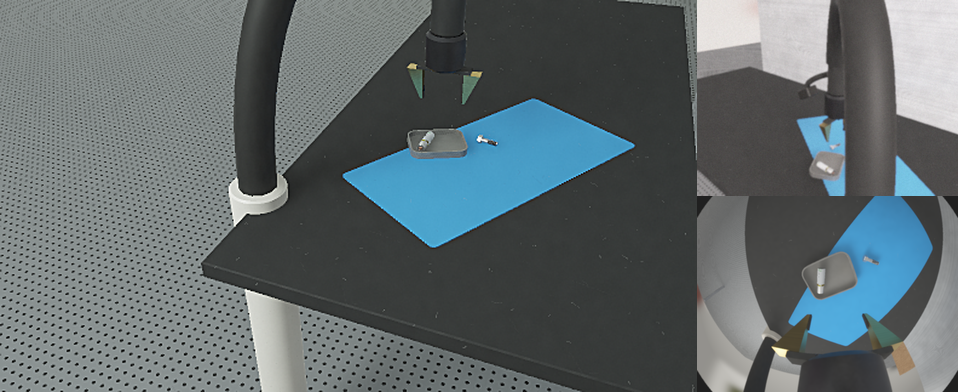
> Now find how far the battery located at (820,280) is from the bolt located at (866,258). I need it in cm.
About 9.5 centimetres apart.
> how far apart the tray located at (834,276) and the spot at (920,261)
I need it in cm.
I get 25.2 centimetres.
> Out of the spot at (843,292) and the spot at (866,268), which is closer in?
The nearer one is the spot at (866,268).
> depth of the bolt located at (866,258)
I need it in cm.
About 15.7 centimetres from the camera.
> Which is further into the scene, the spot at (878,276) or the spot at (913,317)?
The spot at (913,317) is the farther one.
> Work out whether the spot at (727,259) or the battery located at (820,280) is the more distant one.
That's the spot at (727,259).
